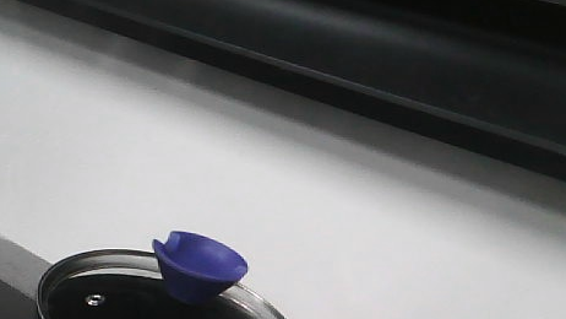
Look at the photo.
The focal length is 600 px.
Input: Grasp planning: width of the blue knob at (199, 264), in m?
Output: 0.05
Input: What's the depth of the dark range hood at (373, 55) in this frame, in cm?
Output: 53
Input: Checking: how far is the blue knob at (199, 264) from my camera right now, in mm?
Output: 391
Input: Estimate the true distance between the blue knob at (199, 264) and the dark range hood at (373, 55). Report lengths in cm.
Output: 26
